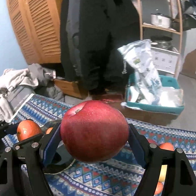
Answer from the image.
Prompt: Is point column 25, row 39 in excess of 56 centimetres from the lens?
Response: yes

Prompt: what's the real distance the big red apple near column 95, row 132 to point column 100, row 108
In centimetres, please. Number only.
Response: 2.3

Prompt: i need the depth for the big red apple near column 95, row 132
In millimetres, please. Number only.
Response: 77

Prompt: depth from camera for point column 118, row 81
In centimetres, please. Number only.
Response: 65.6

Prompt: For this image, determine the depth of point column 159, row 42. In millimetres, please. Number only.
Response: 577

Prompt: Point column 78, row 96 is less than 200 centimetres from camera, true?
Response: yes

